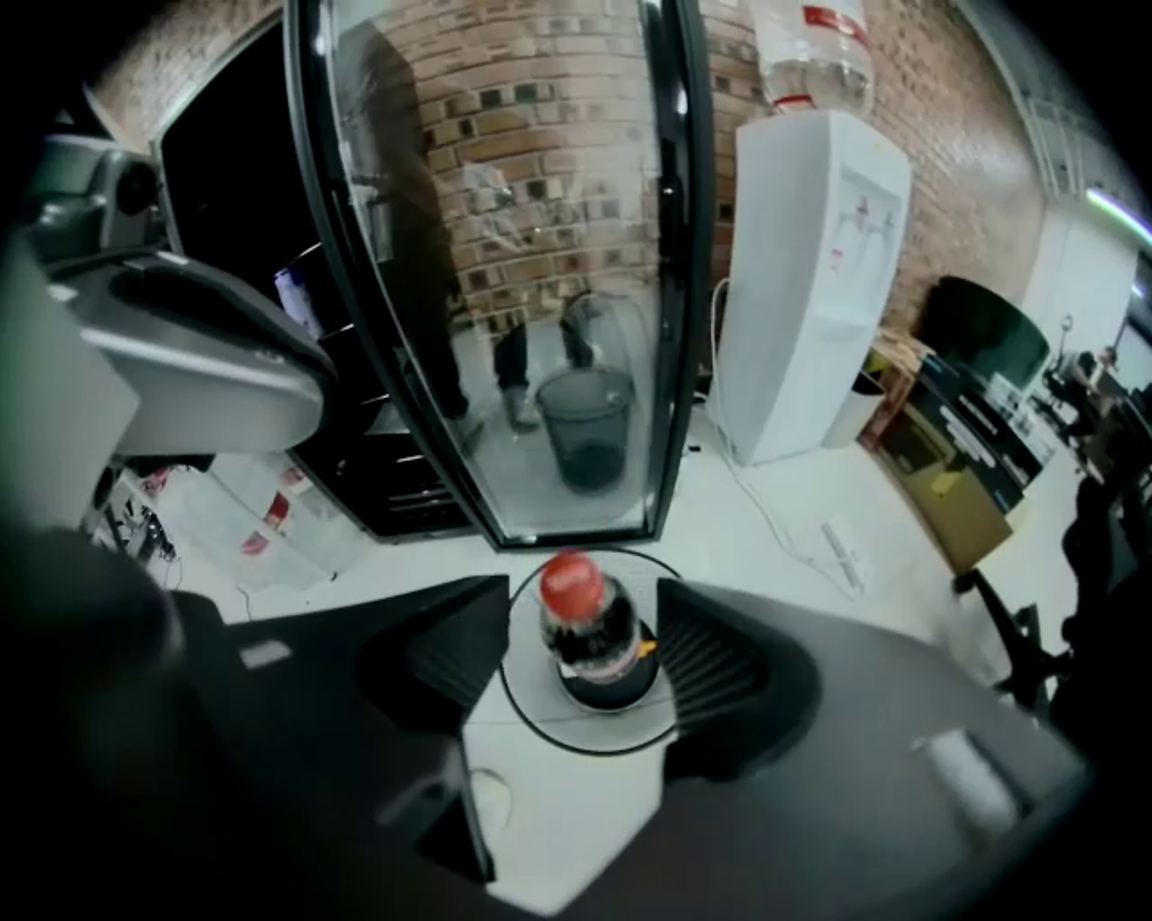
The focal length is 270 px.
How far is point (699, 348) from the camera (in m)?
0.274
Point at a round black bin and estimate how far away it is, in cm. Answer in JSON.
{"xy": [585, 403], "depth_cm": 36.3}
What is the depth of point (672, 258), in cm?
22.6
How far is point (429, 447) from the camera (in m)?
0.356
